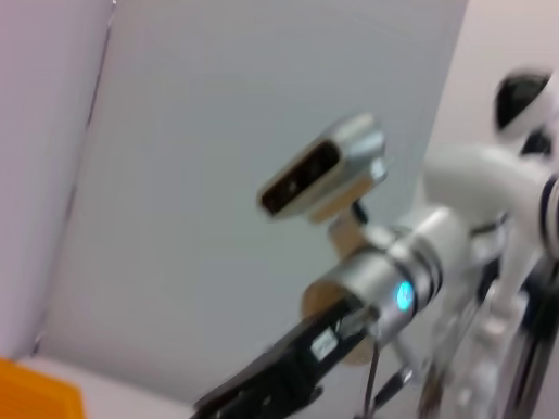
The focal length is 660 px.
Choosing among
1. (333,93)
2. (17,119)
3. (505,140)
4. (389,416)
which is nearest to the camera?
(17,119)

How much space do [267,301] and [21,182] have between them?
31.0cm

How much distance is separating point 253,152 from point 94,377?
331mm

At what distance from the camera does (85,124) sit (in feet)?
2.68

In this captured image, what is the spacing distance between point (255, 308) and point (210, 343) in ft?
0.24

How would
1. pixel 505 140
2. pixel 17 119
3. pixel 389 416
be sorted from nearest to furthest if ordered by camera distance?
1. pixel 17 119
2. pixel 505 140
3. pixel 389 416

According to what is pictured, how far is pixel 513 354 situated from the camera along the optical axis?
1.91 meters

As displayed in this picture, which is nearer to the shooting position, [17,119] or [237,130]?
[17,119]

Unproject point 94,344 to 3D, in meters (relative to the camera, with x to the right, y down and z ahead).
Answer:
(-0.233, 0.171, 0.837)

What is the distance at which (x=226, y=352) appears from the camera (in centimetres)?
80.8

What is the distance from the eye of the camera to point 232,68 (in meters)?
0.78

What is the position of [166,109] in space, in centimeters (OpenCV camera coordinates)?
(-13.8, -12.3, 80.2)

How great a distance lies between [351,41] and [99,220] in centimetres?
37.9

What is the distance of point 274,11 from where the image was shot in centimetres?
76.3

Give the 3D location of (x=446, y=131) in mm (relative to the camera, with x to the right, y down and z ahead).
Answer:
(631, -294, 2517)

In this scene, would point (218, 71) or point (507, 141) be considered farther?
point (507, 141)

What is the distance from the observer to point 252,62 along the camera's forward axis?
0.78 metres

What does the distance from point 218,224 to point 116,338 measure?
19.8 centimetres

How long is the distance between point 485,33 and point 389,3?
190.0 centimetres

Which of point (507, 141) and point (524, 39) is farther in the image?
point (524, 39)

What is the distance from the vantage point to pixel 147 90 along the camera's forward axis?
0.80 m

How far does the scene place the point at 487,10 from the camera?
2.47 metres

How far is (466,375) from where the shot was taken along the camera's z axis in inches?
69.36
